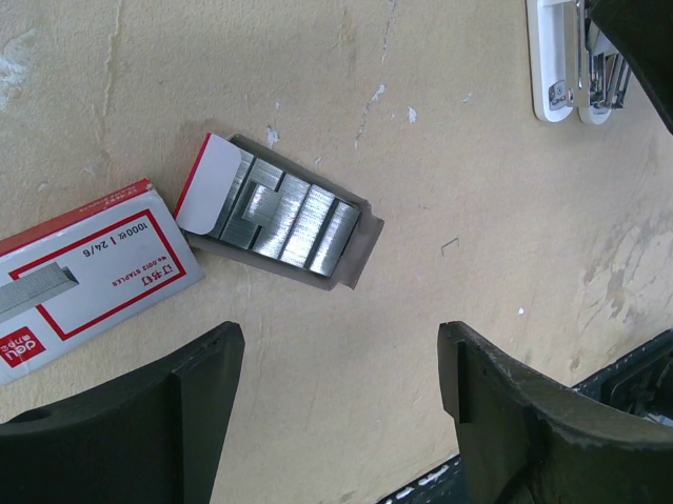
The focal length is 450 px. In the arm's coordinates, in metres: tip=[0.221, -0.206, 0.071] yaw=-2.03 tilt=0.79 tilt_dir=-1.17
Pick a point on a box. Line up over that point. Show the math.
Box: at (25, 298)
Going straight down, the gripper lands at: (271, 281)
Gap right in the image ≈ -0.085 m
Gap up in the image ≈ 0.014 m (measured parallel to the ground, though from here the point appears below the landing spot)
Image right, in the arm's axes = (cos(yaw), sin(yaw)) = (cos(-2.03), sin(-2.03)) = (-0.443, -0.896)
Image up, in the arm's axes = (-sin(yaw), cos(yaw)) = (0.896, -0.443)
Move = gap right × image right + gap up × image up = -0.085 × (-0.443, -0.896) + 0.014 × (0.896, -0.443) = (0.050, 0.070) m
New position = tip + move = (0.221, -0.206) + (0.050, 0.070) = (0.271, -0.136) m
Length of the move = √(0.050² + 0.070²) = 0.086 m
Lined up to begin with (within 0.02 m)? 0.086 ≥ 0.02, so no
